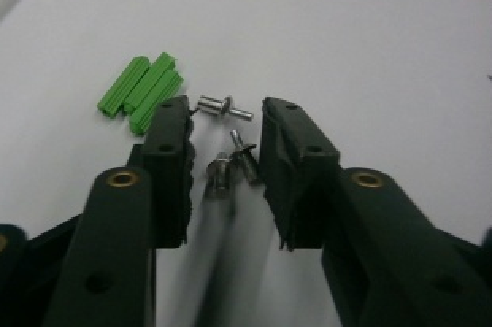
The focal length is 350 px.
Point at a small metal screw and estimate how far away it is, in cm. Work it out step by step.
Position in the image: (221, 169)
Opposite edges: (219, 153), (219, 197)
Size in the image = 197 − 153 = 44 px
Real size ≈ 1.4 cm
Depth = focal length × real size ÷ size in the image = 350 × 1.4 ÷ 44 = 11.1 cm
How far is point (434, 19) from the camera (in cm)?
14.3
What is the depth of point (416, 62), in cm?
13.2
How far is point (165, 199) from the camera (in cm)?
7.4
